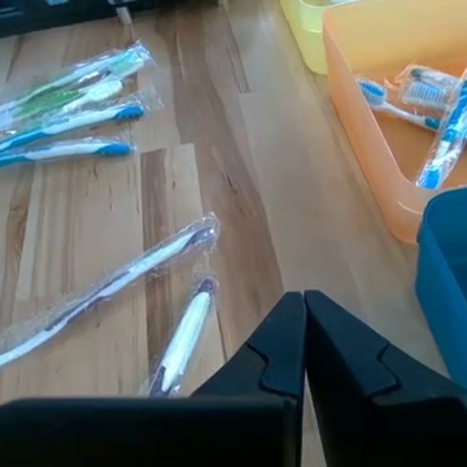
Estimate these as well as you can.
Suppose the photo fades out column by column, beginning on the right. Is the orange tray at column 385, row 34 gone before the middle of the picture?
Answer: yes
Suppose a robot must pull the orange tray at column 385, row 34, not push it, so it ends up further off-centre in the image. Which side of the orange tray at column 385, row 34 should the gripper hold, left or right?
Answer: right
